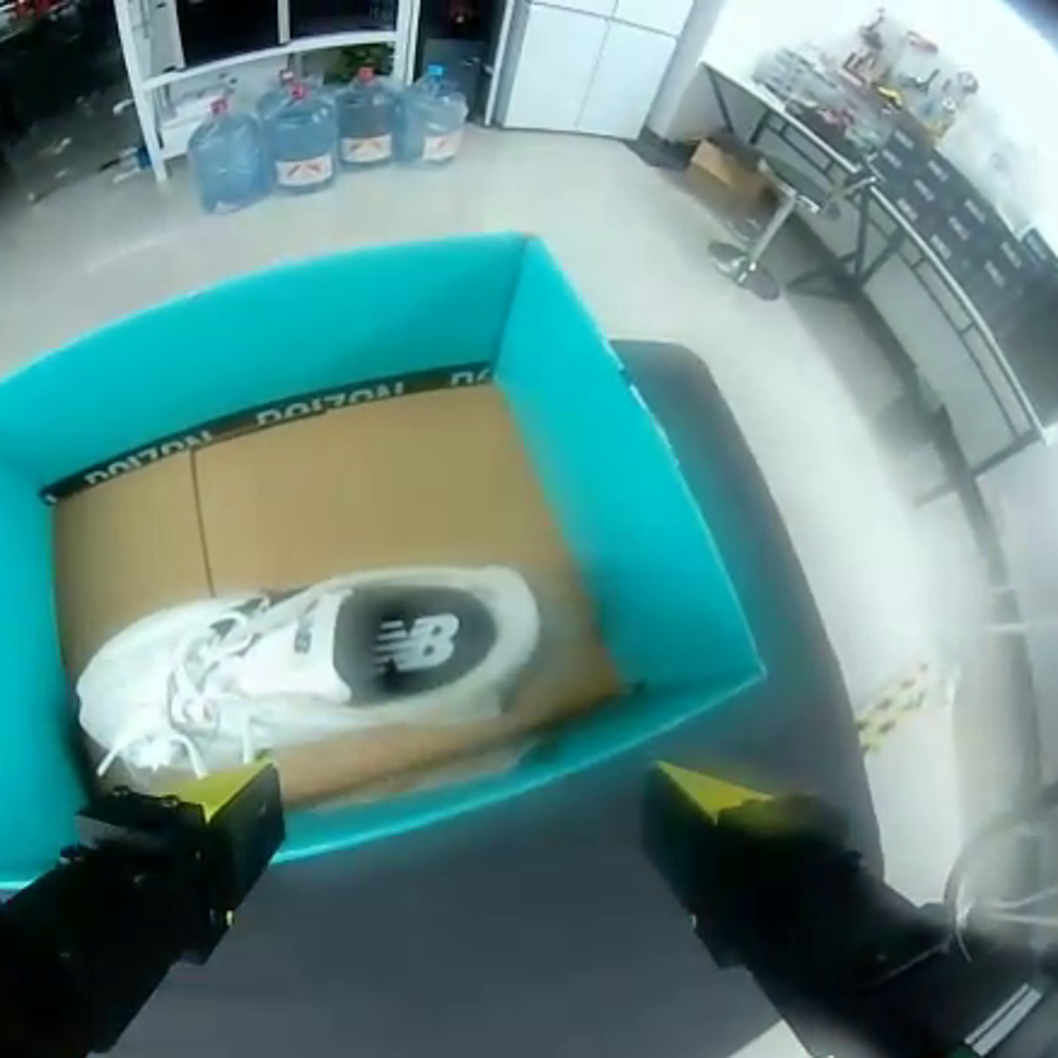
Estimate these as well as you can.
depth at the teal shoebox	28.0 centimeters
width of the shoe at <204, 687> in scene	7.1 centimeters
3D dist the teal shoebox at <257, 344> to the shoe at <204, 687>	21.1 centimeters
